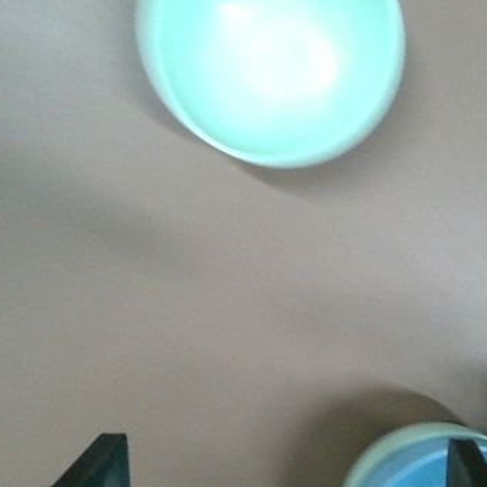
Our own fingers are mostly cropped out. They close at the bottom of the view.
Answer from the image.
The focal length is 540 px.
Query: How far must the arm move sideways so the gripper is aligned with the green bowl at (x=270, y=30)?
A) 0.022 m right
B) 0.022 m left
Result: B)
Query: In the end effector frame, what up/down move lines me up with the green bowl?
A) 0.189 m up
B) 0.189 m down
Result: A)
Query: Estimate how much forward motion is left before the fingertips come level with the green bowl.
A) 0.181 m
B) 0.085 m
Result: A)
